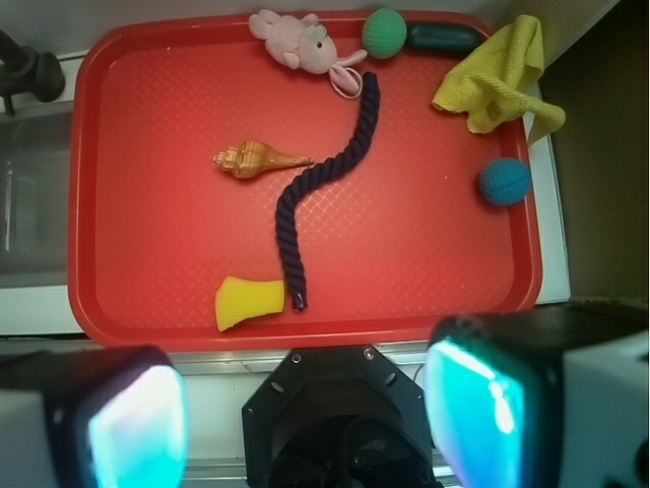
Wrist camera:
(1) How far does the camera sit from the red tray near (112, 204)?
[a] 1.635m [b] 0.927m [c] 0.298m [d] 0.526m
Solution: c
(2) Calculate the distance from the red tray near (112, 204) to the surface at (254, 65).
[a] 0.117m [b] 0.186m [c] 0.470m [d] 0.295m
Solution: b
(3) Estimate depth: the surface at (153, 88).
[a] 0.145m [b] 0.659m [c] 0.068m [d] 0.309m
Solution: d
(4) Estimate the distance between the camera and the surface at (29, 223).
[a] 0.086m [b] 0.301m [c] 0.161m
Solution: b
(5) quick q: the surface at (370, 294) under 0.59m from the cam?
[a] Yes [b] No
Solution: a
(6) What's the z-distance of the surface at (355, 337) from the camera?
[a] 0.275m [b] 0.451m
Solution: a
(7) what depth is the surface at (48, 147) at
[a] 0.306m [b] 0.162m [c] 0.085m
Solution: a
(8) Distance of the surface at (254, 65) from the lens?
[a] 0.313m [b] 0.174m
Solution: a
